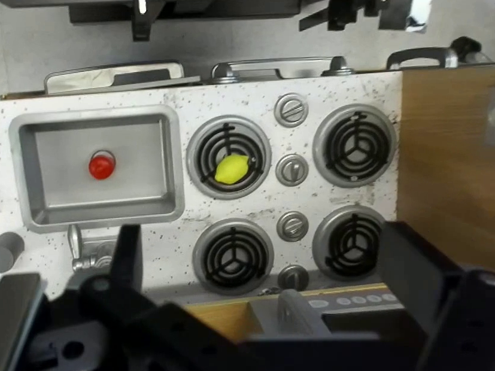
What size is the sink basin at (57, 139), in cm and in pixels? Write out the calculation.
Physical size ≈ 25.1 cm
Edges: (16, 175), (181, 161)
Apparent size = sqrt((181 - 16)^2 + (175 - 161)^2) = 166 px
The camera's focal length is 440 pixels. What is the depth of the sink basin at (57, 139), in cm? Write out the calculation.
Depth = focal length * physical size / apparent size = 440 * 25.1 / 166 = 66.5 cm
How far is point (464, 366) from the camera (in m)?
0.078
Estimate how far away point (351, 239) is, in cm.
73.1
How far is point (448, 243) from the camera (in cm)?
61.4
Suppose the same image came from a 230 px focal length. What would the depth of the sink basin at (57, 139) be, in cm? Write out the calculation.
Depth = focal length * physical size / apparent size = 230 * 25.1 / 166 = 34.8 cm
